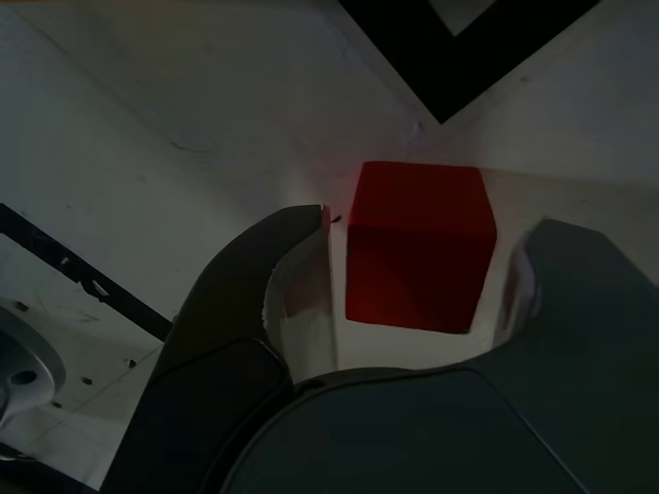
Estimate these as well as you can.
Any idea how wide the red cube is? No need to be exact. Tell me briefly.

The width of the red cube is 0.04 m.

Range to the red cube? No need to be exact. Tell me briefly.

From the lens, the red cube is about 0.11 m away.

